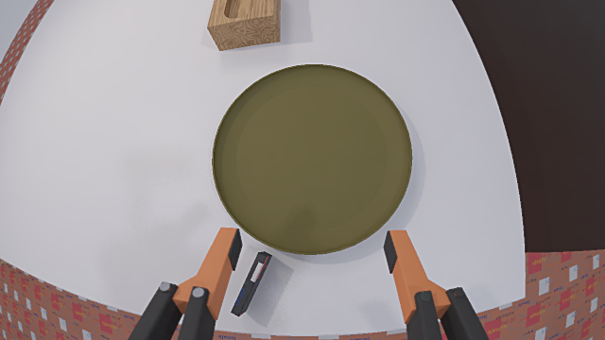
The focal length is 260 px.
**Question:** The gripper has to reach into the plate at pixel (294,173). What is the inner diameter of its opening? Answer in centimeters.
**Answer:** 17 cm

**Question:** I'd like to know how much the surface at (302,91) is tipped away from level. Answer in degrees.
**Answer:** 2°

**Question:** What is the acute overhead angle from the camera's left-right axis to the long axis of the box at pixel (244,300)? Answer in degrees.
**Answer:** 66°

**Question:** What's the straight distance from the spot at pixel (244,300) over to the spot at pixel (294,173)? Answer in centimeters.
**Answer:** 11 cm

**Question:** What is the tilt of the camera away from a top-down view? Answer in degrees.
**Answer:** 16°

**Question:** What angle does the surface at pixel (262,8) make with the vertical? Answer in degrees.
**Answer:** 90°

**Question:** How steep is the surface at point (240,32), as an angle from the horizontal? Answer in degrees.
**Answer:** 90°

